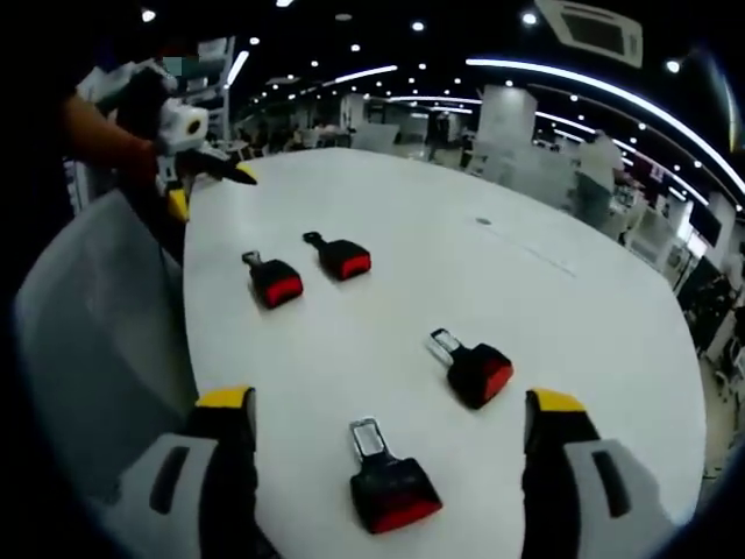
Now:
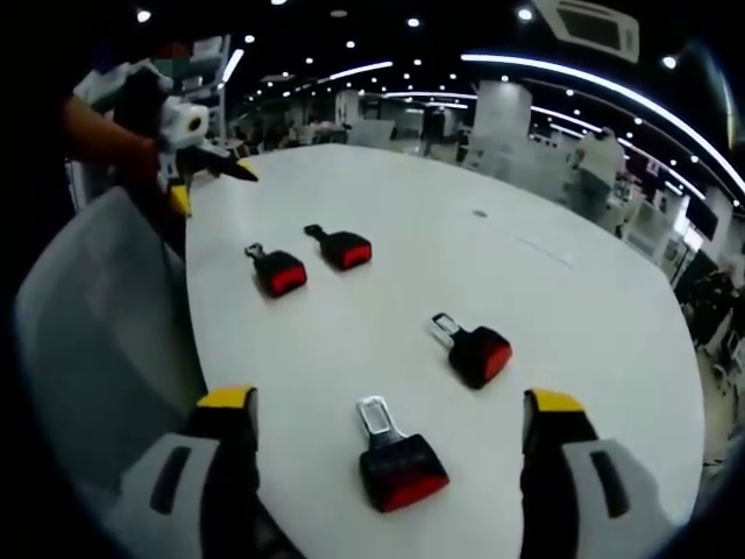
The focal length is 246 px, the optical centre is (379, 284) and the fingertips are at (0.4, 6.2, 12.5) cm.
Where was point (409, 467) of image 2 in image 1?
[402, 489]
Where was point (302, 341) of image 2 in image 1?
[297, 355]
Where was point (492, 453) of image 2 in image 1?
[489, 475]
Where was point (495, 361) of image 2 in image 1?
[495, 381]
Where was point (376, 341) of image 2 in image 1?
[373, 357]
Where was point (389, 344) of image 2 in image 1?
[386, 360]
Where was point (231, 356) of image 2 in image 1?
[226, 367]
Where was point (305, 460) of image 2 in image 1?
[298, 477]
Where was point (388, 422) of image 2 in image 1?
[381, 443]
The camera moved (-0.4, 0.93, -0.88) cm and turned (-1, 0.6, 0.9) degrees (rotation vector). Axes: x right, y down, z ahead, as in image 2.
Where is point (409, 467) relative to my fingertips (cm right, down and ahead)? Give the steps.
Same point in image 1: (402, 489)
Lens distortion: too large to triangulate
Depth by eye ≈ 11.9 cm
Right of the camera ≈ 1.8 cm
Down from the camera ≈ 11.2 cm
From the fingertips = (right, down, depth) - fingertips = (1.8, 11.2, 11.9) - (0.4, 6.2, 12.5) = (1.4, 5.0, -0.6) cm
Would closing now pinch that exact spot? no
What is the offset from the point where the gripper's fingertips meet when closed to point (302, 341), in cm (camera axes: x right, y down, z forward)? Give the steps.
Same point in image 1: (297, 355)
Lens distortion: too large to triangulate
Depth by eye ≈ 22.6 cm
Right of the camera ≈ -7.6 cm
Down from the camera ≈ 5.6 cm
From the fingertips = (right, down, depth) - fingertips = (-7.6, 5.6, 22.6) - (0.4, 6.2, 12.5) = (-8.0, -0.6, 10.1) cm
Would closing now pinch that exact spot? no
